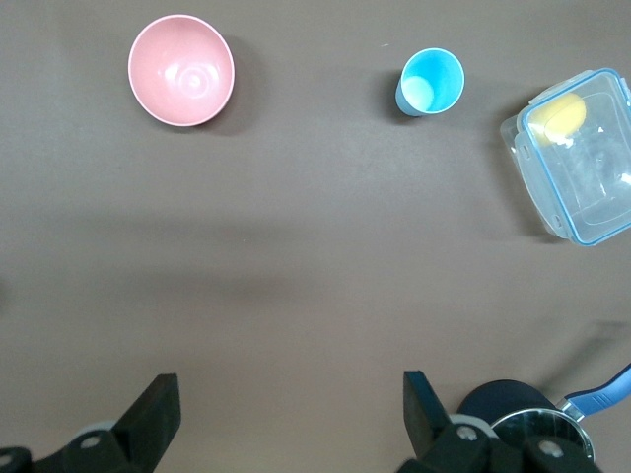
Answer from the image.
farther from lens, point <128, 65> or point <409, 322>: point <409, 322>
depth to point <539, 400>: 0.546 m
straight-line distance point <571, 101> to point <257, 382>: 0.593 m
